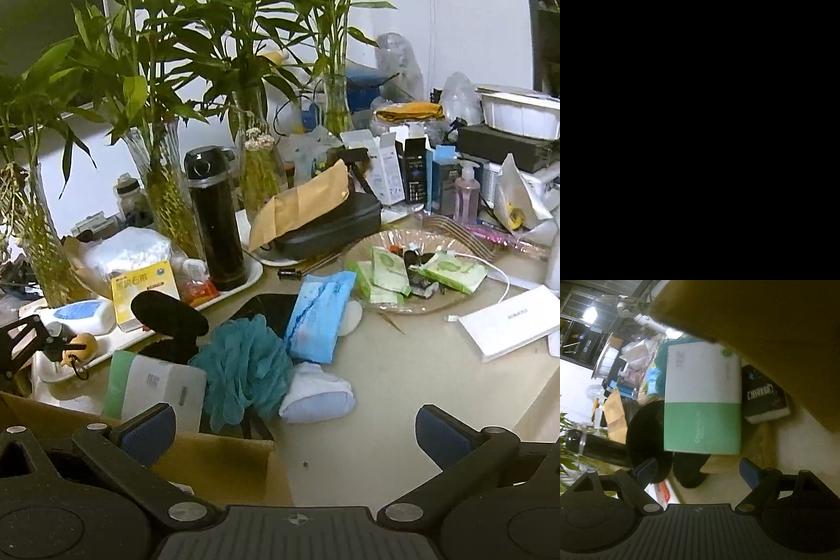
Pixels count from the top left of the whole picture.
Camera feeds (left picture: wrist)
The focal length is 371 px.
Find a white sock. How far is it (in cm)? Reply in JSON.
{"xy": [316, 402], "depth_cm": 37.8}
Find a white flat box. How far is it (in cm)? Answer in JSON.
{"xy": [516, 321], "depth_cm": 43.2}
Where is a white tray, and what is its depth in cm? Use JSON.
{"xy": [254, 275], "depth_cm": 62.7}
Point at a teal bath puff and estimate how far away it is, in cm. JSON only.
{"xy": [243, 365], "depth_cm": 34.1}
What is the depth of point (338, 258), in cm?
64.3
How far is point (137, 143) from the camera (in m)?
0.547
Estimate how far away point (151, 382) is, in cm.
32.6
